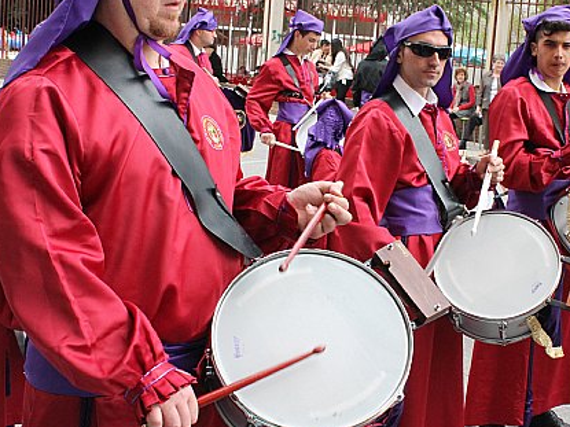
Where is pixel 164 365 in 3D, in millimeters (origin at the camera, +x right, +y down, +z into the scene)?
(-257, 325, 2127)

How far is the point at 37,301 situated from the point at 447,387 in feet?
7.74

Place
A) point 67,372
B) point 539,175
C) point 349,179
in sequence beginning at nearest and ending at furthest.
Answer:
point 67,372 → point 349,179 → point 539,175

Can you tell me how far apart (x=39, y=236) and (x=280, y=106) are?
7.12 meters

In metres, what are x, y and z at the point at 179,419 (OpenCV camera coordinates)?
(-0.22, 0.43, 2.09)

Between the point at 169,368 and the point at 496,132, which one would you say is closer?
the point at 169,368

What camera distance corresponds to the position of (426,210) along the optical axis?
12.8 feet

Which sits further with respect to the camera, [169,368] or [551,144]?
[551,144]

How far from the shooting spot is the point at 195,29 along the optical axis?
9.95m

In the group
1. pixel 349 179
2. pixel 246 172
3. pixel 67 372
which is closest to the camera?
pixel 67 372

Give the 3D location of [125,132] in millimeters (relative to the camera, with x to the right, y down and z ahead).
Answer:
(-369, -189, 2305)

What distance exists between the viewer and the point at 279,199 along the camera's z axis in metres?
2.71

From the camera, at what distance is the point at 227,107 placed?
2735 mm

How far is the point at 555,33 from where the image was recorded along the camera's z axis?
4.63 metres

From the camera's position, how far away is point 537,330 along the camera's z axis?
13.0 ft

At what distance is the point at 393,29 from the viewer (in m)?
4.05

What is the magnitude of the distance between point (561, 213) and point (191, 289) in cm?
272

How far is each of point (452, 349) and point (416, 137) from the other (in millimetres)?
906

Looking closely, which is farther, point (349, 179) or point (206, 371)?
point (349, 179)

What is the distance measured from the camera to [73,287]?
208cm

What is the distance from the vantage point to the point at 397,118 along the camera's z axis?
3.84 metres

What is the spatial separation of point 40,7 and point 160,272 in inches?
825

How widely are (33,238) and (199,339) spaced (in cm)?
57
